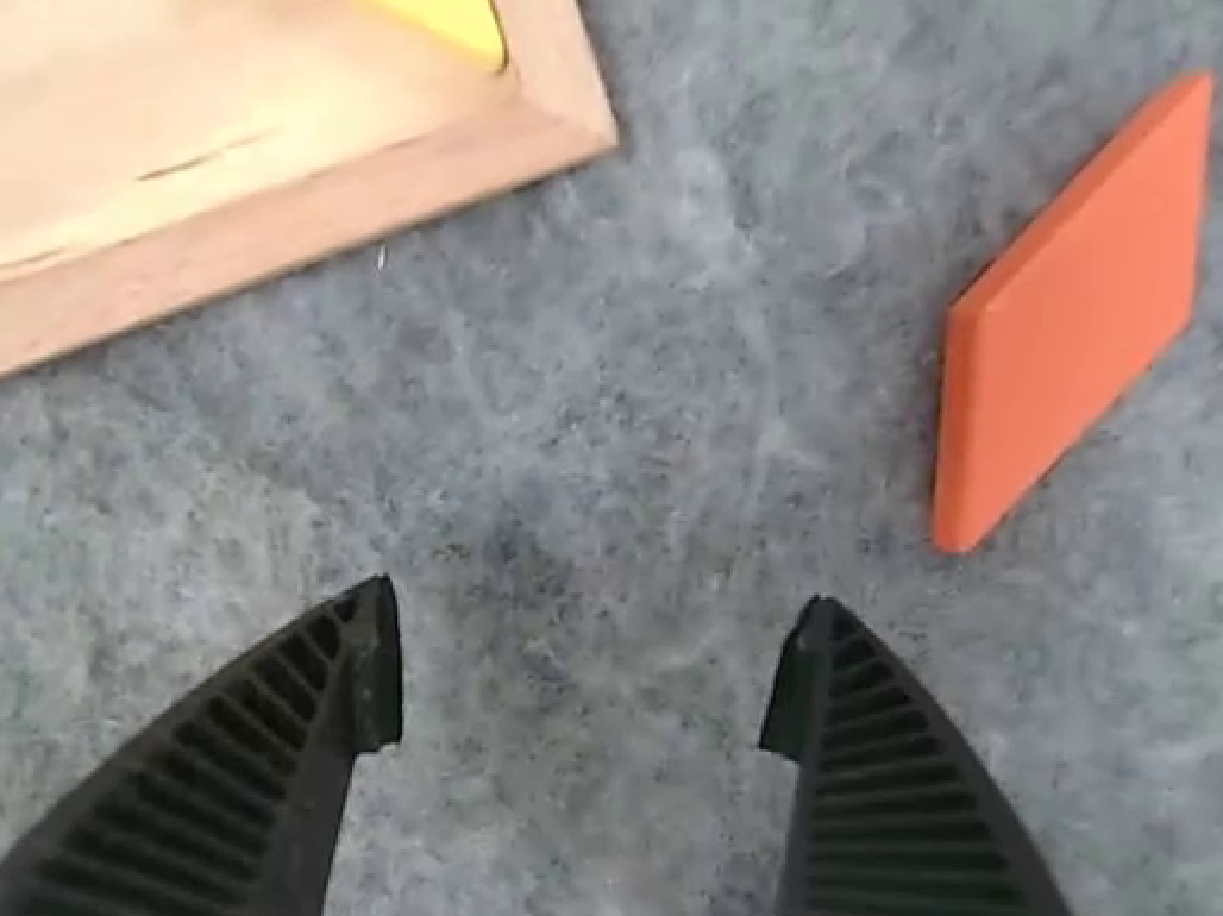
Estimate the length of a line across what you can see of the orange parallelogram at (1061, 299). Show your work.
True size ≈ 2.8 cm
Edges: (1006, 247), (1141, 375)
Size in the image = √((1141 − 1006)² + (375 − 247)²) = 186 px
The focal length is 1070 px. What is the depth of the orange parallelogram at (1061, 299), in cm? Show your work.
Depth = focal length × true size / size in the image = 1070 × 2.8 / 186 = 16.1 cm
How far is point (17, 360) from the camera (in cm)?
13.0
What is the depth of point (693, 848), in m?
0.163
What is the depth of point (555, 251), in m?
0.147
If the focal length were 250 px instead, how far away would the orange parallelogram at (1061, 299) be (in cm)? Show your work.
Depth = focal length × true size / size in the image = 250 × 2.8 / 186 = 3.8 cm
